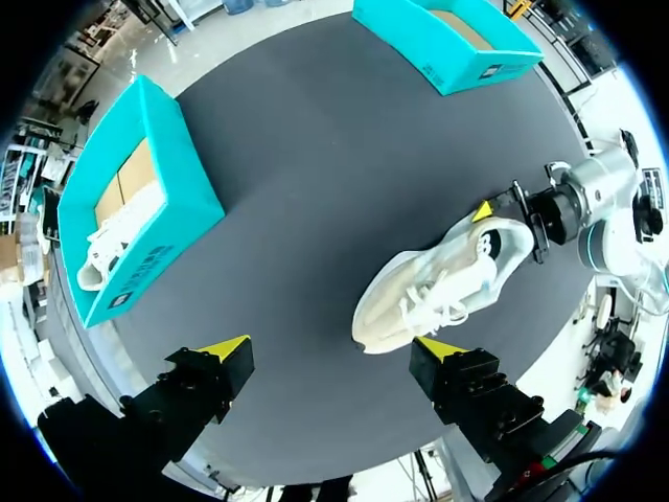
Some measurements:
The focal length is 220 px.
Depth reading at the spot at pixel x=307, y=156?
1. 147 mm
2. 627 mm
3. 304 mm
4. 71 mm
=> 3
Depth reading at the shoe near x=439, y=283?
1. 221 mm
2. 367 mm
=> 1
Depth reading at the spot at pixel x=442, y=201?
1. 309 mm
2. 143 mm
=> 1
